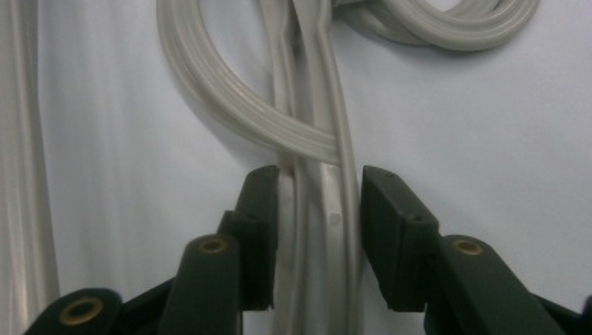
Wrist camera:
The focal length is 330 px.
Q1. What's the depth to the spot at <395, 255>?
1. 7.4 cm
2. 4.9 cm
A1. 1. 7.4 cm

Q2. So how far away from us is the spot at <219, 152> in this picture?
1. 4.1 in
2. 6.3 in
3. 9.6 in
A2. 1. 4.1 in

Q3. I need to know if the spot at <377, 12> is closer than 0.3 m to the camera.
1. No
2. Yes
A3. 2. Yes

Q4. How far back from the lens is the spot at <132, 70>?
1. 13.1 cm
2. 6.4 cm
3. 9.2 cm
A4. 1. 13.1 cm

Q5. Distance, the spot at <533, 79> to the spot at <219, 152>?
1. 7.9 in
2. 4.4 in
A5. 2. 4.4 in

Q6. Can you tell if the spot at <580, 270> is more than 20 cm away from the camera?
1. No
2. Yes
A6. 1. No

